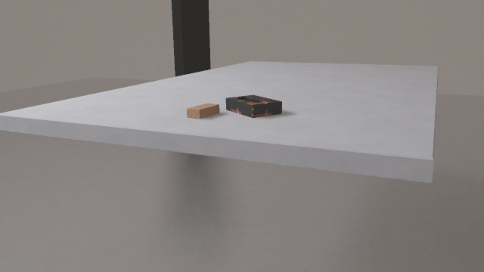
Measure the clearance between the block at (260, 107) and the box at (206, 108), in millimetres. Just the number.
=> 25
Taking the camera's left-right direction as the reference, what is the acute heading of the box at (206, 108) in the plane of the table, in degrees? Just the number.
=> 57
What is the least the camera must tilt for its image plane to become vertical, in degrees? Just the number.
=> 14
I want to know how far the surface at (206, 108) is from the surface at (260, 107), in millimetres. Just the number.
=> 89
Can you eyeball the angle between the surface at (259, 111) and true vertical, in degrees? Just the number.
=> 0
